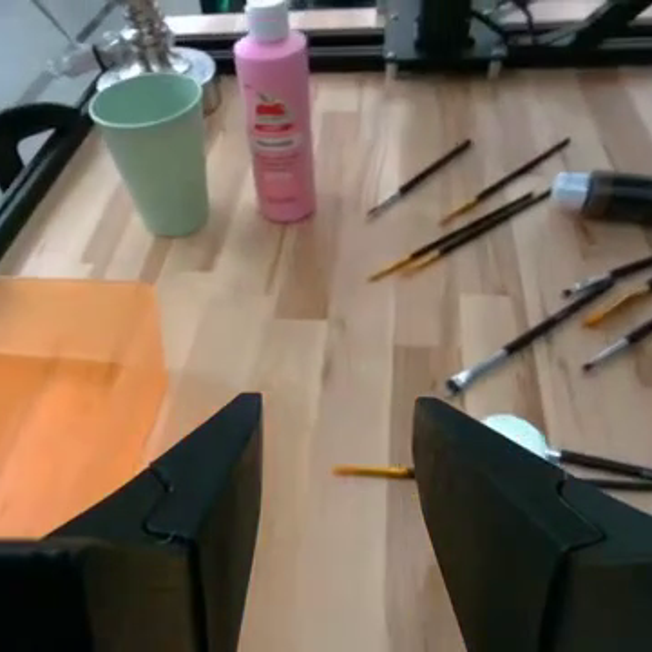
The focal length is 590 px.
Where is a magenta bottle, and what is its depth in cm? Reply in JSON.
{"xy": [270, 51], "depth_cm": 38.4}
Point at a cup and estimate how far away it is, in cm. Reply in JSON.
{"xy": [165, 124], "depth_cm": 40.0}
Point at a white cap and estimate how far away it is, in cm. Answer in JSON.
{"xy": [571, 182], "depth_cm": 44.5}
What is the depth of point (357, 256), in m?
0.446
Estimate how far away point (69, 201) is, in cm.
53.2
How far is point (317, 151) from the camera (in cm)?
55.1
